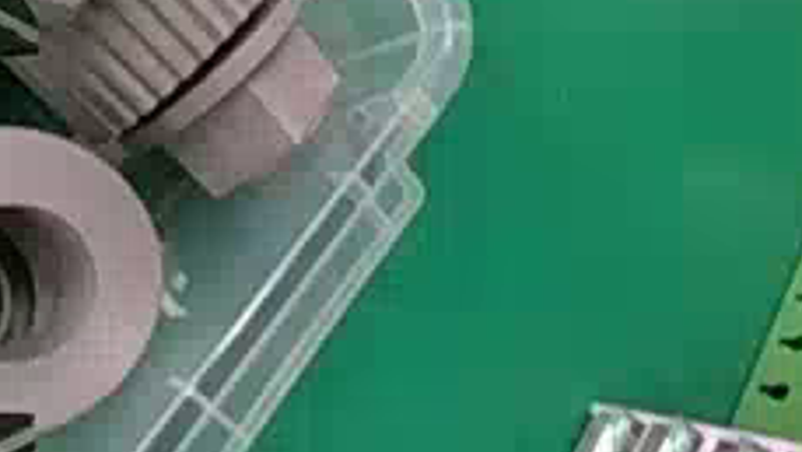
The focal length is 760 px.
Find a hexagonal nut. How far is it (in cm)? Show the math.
Position in the image: (232, 148)
Edges: (196, 181), (327, 59)
Span in the image = √((327 - 196)² + (181 - 59)²) = 179 px
Physical span ≈ 7.5 cm
Distance = focal length × physical span / span in the image = 760 × 7.5 / 179 = 31.8 cm
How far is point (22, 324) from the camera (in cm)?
28.9
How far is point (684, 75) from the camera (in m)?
0.61
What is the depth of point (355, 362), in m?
0.43
